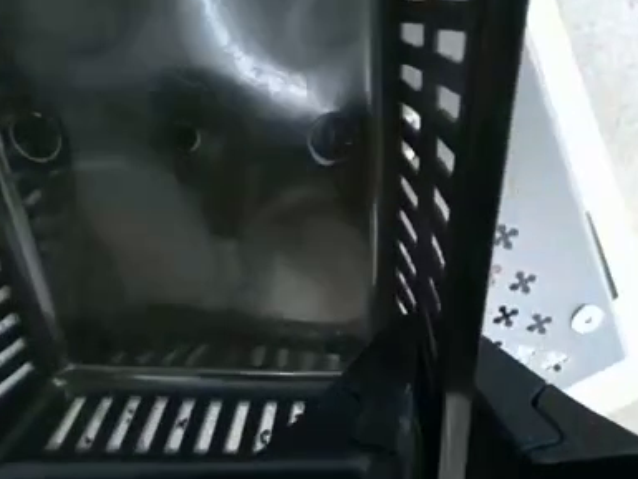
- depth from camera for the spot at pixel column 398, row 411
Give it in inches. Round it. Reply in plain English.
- The distance between the lens and the spot at pixel column 398, row 411 is 3 inches.
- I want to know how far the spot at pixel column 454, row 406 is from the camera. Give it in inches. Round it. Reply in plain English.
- From where the picture was taken, the spot at pixel column 454, row 406 is about 3 inches away.
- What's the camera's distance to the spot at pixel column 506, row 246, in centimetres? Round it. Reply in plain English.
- Relative to the camera, the spot at pixel column 506, row 246 sits at a depth of 30 centimetres.
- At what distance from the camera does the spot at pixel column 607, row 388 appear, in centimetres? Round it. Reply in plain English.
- The range from the camera to the spot at pixel column 607, row 388 is 34 centimetres.
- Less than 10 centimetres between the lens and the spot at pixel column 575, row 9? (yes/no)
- no
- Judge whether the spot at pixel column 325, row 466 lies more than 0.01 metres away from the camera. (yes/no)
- yes
